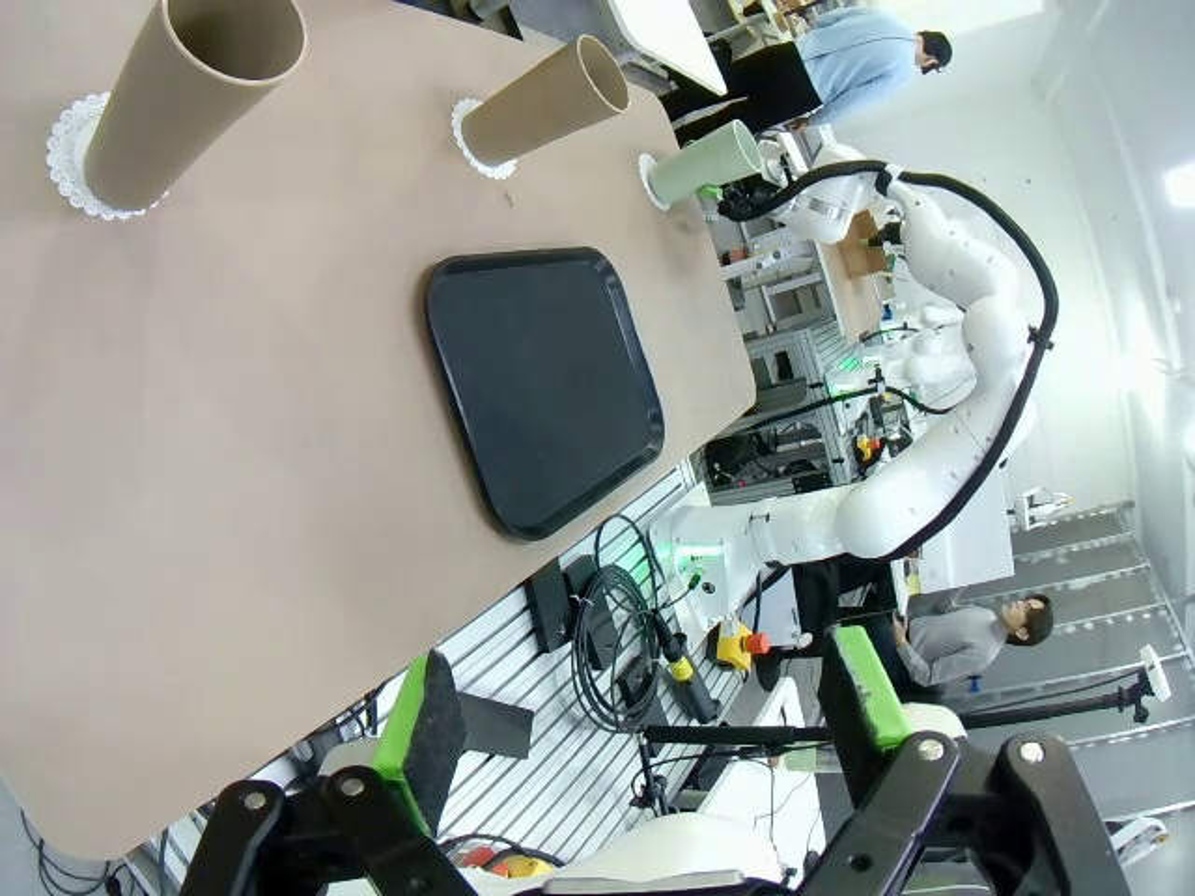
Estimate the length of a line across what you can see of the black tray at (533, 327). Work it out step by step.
Physical size ≈ 26.6 cm
Edge pixels: (508, 255), (589, 505)
Size in the image = √((589 - 508)² + (505 - 255)²) = 263 px
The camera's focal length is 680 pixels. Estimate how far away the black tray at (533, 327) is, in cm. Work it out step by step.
Distance from the camera = focal length · physical size / size in the image = 680 · 26.6 / 263 = 68.8 cm
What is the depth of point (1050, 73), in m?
3.287
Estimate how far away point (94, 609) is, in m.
0.292
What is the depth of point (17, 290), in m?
0.274
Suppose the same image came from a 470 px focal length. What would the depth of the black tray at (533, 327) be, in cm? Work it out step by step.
Distance from the camera = focal length · physical size / size in the image = 470 · 26.6 / 263 = 47.5 cm
